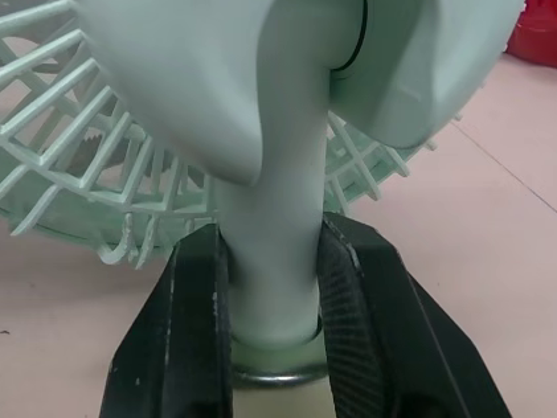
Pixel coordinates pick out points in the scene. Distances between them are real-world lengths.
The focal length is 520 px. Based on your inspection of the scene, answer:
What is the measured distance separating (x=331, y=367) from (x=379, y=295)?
17 millimetres

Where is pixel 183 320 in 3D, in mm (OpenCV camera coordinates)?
(-12, 14, 67)

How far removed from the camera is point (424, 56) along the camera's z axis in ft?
0.202

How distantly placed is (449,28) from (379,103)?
12mm

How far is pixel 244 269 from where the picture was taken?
89 mm

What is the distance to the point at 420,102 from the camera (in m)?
0.064

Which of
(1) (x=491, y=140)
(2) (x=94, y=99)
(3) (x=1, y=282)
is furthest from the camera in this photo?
(1) (x=491, y=140)

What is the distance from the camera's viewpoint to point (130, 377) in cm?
6.3

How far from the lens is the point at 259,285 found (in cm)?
9.1

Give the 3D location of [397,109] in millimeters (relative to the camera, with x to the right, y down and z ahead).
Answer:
(15, -13, 66)

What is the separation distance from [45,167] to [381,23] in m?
0.058

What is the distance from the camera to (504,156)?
0.363 meters

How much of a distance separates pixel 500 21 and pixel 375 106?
1.7cm

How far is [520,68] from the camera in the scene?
49.9 centimetres

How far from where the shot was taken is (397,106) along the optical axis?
0.217 feet

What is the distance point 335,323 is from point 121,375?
32mm

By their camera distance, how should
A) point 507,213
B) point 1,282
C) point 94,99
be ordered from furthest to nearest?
point 507,213, point 1,282, point 94,99

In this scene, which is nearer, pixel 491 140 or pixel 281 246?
pixel 281 246

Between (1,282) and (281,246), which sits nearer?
(281,246)

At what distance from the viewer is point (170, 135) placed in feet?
0.197

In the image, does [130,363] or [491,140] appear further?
[491,140]

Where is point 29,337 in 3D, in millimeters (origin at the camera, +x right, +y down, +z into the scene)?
(-105, 55, 211)
